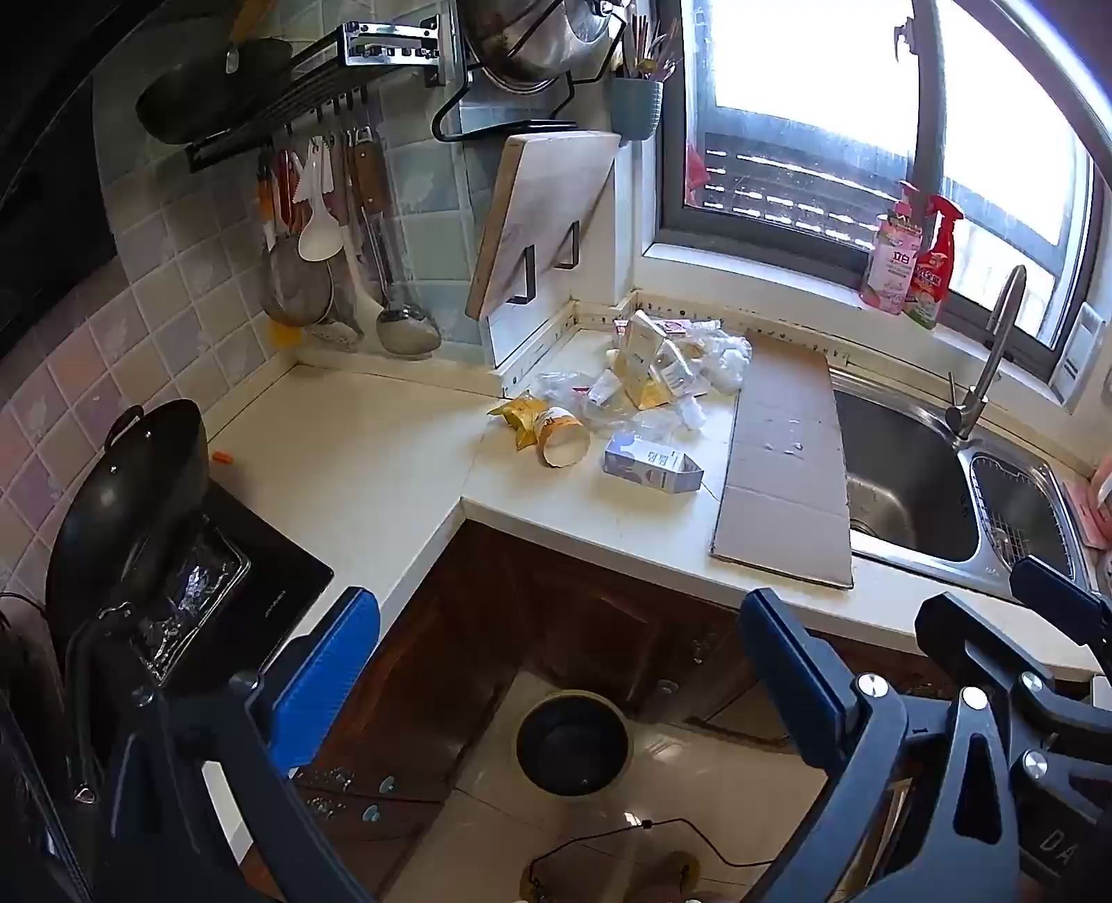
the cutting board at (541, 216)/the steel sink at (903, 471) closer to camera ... The cutting board
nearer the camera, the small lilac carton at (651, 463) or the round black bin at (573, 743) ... The small lilac carton
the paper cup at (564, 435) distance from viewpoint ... 49.1 cm
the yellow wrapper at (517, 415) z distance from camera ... 52.7 cm
